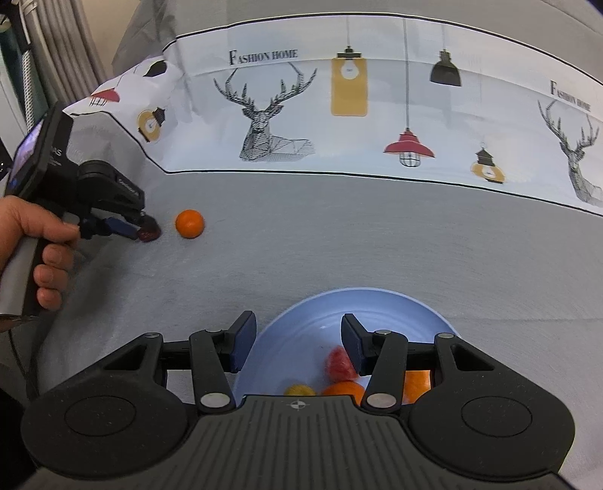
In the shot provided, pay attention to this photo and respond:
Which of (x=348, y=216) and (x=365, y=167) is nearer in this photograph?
(x=348, y=216)

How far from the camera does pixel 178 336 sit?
0.27 m

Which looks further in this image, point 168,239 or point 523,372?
point 168,239

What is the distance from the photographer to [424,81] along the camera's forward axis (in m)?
0.38

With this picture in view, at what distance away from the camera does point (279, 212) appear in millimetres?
365

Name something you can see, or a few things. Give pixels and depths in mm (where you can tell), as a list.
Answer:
- orange (189,224): 333 mm
- pink-red fruit (337,363): 207 mm
- small yellow fruit (299,390)
- grey cloth (339,234): 331 mm
- light blue plate (377,301): 249 mm

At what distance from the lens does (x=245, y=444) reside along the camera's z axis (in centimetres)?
4.4

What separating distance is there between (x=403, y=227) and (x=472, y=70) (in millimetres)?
332

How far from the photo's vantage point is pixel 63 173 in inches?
6.97

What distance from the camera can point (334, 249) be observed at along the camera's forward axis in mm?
317

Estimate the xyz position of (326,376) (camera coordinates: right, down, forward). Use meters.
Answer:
(0.023, 0.106, 0.226)

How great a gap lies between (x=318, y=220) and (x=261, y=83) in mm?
306

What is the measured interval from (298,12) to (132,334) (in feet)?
1.83

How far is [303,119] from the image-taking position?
1.465 ft

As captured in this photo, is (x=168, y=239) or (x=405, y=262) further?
(x=168, y=239)

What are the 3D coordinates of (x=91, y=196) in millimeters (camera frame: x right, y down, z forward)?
(-201, -54, 213)

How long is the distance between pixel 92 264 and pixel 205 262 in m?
0.20

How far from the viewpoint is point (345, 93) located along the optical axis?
0.42 metres
